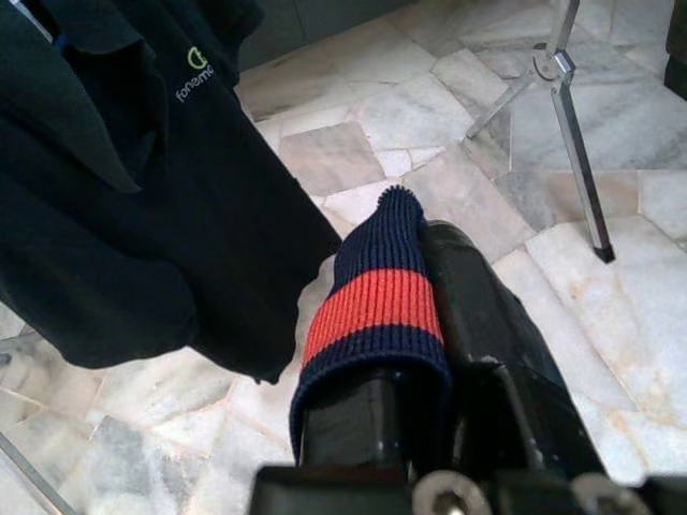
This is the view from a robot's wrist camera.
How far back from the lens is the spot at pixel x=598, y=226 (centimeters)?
I'd estimate 79.9 cm.
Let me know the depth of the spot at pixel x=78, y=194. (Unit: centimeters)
Maybe 36.5 cm.
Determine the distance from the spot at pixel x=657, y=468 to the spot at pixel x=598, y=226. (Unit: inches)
About 15.8 in, straight-line.
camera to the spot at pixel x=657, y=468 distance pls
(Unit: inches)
Maybe 25.5 in.
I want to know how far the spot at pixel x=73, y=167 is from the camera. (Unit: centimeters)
The camera is 35.4 cm from the spot at pixel x=73, y=167.
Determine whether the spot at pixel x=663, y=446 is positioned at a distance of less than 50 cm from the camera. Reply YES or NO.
NO.
